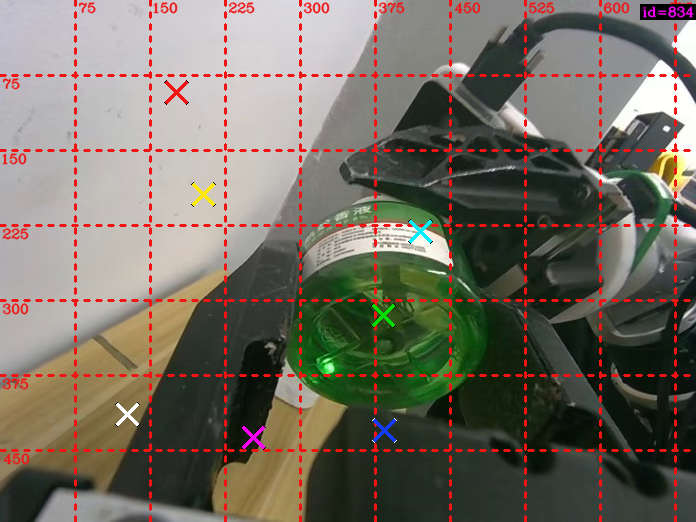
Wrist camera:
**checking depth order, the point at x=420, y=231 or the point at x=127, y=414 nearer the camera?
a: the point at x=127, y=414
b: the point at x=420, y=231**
b

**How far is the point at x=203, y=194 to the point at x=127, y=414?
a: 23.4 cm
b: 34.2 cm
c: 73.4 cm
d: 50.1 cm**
a

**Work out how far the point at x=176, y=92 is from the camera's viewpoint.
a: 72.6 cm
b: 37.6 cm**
b

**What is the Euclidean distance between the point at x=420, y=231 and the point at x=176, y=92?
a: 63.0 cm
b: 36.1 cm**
b

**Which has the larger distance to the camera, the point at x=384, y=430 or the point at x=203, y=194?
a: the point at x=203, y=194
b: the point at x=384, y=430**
a

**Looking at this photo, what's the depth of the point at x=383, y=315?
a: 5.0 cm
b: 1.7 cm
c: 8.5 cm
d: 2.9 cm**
c

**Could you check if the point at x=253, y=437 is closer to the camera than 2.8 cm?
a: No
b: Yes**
a

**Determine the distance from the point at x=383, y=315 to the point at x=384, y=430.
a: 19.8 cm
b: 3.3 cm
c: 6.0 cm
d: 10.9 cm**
b

